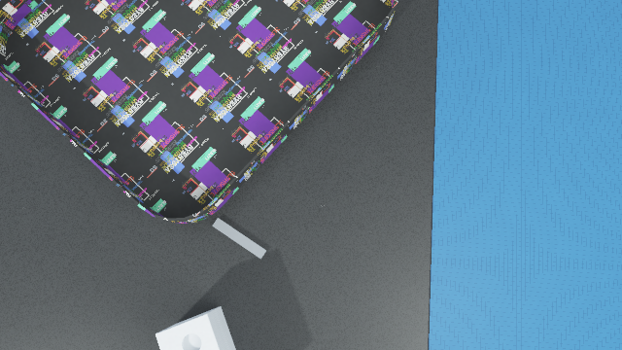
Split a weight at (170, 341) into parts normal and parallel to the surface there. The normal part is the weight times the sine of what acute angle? 90 degrees
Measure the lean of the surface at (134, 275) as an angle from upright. 90 degrees
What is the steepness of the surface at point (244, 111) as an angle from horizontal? 0 degrees
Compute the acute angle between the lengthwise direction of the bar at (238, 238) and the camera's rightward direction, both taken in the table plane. 34 degrees
